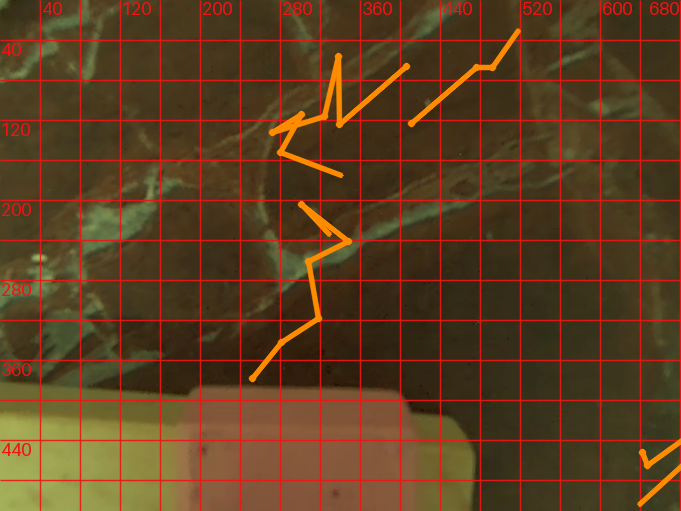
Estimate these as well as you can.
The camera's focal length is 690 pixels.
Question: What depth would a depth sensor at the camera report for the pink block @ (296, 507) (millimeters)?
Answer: 83 millimeters

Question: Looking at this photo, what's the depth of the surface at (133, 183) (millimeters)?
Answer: 106 millimeters

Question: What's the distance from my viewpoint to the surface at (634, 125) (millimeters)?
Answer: 111 millimeters

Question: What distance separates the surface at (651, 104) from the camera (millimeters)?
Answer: 111 millimeters

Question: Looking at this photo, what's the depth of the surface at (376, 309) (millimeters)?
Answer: 111 millimeters

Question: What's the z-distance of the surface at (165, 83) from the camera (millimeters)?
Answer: 105 millimeters

